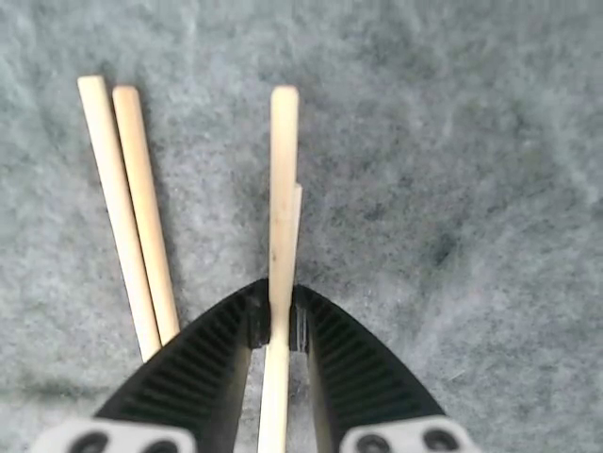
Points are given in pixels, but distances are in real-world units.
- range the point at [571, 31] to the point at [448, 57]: 29 millimetres.
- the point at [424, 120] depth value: 106 millimetres.
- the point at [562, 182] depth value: 110 millimetres.
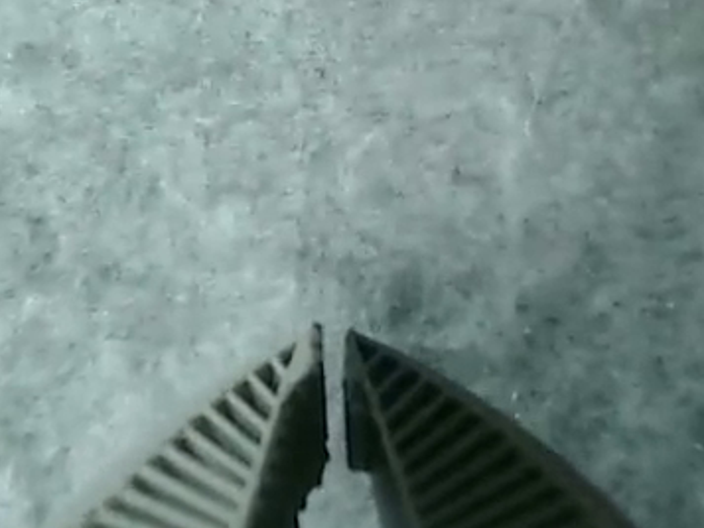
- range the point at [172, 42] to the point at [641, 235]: 86 millimetres.
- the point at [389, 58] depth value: 146 millimetres.
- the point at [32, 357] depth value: 154 millimetres.
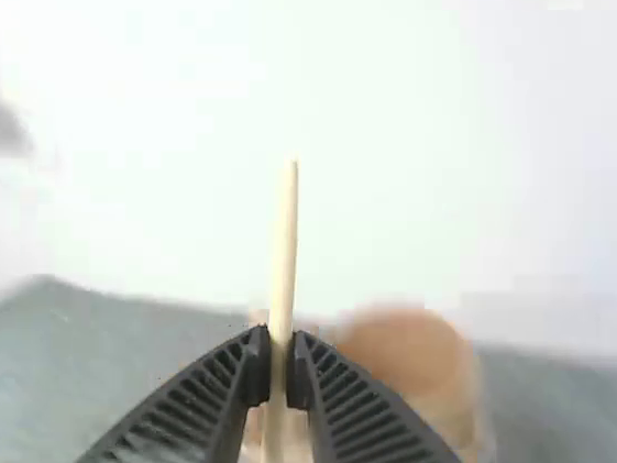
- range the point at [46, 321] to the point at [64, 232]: 124 millimetres.
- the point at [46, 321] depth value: 677 millimetres.
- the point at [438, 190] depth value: 489 millimetres.
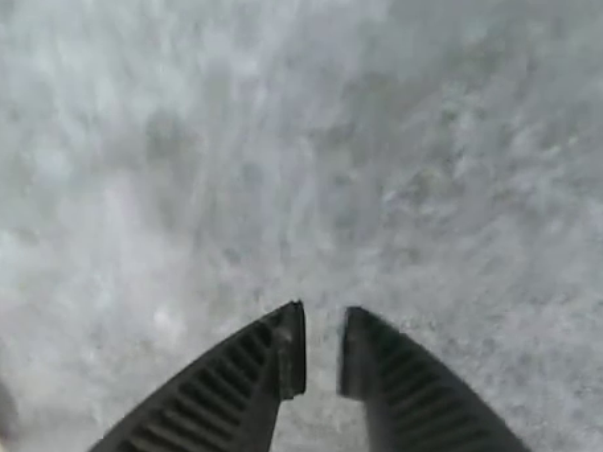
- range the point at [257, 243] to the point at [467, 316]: 56 millimetres.
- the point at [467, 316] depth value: 149 millimetres.
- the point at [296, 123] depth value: 136 millimetres.
